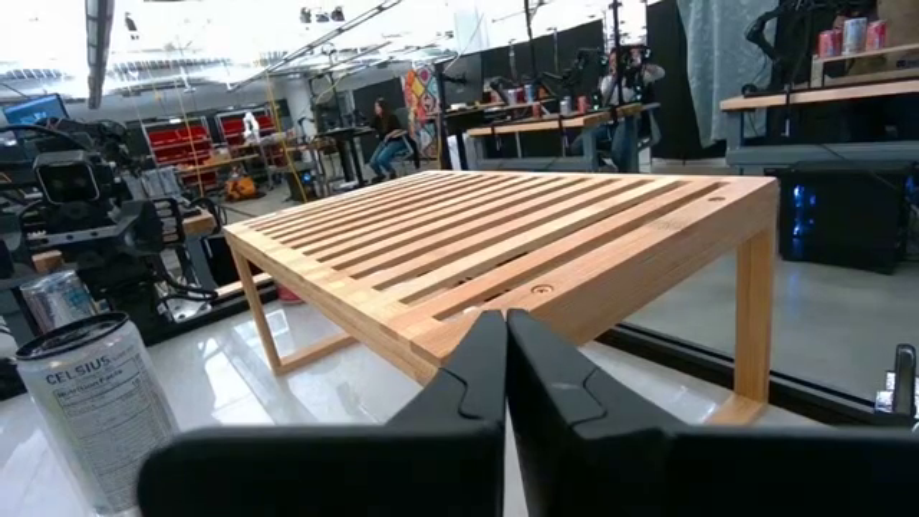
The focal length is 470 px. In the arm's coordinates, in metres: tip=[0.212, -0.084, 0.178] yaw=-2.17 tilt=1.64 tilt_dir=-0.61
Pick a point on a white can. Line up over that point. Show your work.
White can: pixel (84, 368)
Spot straight below the gripper: (515, 406)
Offset right in the image ≈ -0.234 m
Offset up in the image ≈ 0.131 m
Image right, in the arm's axes = (cos(yaw), sin(yaw)) = (cos(-2.17), sin(-2.17)) = (-0.564, -0.826)
Image up, in the arm's axes = (-sin(yaw), cos(yaw)) = (0.826, -0.564)
Move = offset right × image right + offset up × image up = -0.234 × (-0.564, -0.826) + 0.131 × (0.826, -0.564) = (0.240, 0.119) m
Goal = tip + move = (0.212, -0.084) + (0.240, 0.119) = (0.452, 0.035) m
Distance to move = √(0.240² + 0.119²) = 0.268 m
Lined up already (within 0.02 m)? 0.268 ≥ 0.02, so no
